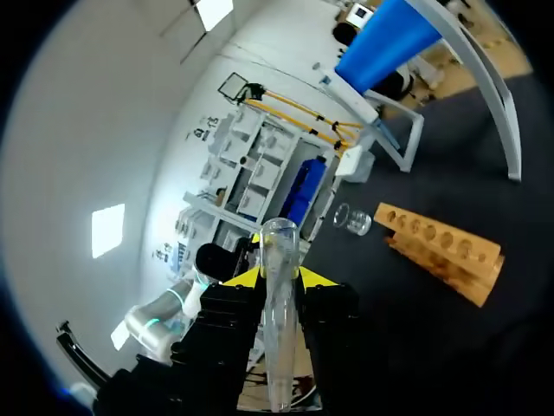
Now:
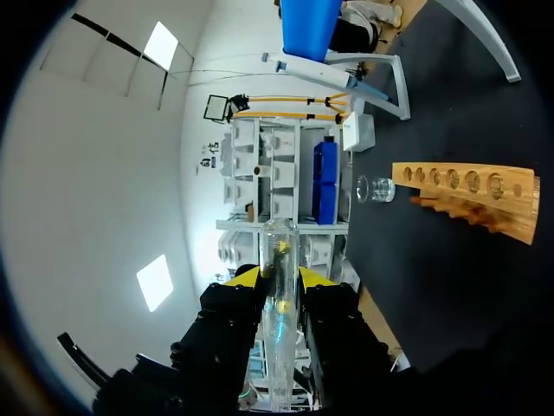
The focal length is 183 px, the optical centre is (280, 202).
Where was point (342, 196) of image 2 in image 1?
[311, 215]
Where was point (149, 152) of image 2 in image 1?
[152, 100]
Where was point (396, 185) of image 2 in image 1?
[375, 223]
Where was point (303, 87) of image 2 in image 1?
[320, 103]
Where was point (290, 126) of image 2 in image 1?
[290, 133]
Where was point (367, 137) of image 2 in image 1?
[362, 172]
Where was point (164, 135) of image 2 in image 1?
[173, 90]
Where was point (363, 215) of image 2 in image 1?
[330, 239]
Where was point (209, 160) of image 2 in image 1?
[203, 132]
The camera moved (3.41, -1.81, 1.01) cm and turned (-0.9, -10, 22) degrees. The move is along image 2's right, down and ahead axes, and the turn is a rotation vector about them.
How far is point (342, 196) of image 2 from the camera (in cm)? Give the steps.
Same point in image 1: (311, 215)
Lens distortion: small
Corrected for the turn = (311, 215) rotated by (0.9, 10, -22) degrees = (347, 193)
Shift in x = 347 - 342 = 5 px, too small to triangulate
Depth ≈ 211.7 cm
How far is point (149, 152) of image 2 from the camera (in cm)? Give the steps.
Same point in image 1: (152, 100)
Lens distortion: too large to triangulate
Depth ≈ 169.8 cm
